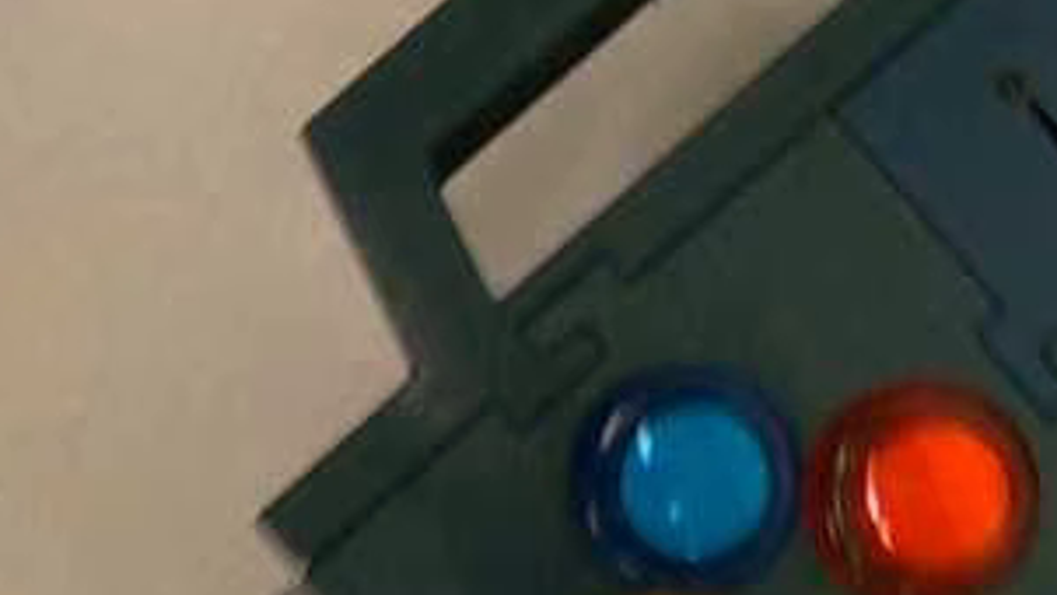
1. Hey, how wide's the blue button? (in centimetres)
3.0 cm
